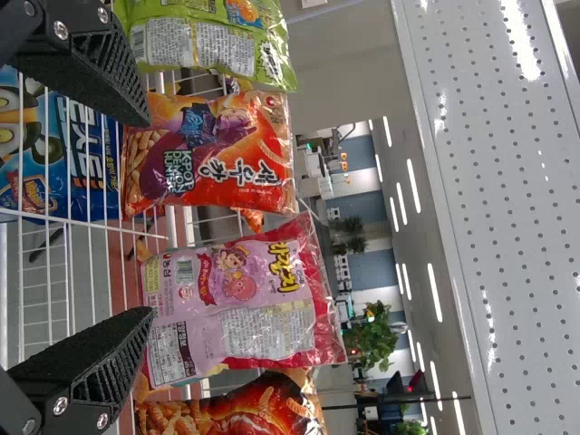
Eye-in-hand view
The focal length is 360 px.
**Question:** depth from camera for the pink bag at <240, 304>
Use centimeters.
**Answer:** Approximately 37.0 cm.

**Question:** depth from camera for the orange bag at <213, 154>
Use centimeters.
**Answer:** Approximately 39.4 cm.

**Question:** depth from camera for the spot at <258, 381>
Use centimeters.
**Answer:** Approximately 40.0 cm.

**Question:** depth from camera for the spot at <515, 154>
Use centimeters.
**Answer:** Approximately 41.4 cm.

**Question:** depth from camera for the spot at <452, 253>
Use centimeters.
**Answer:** Approximately 40.6 cm.

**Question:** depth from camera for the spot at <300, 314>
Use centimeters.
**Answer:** Approximately 38.6 cm.

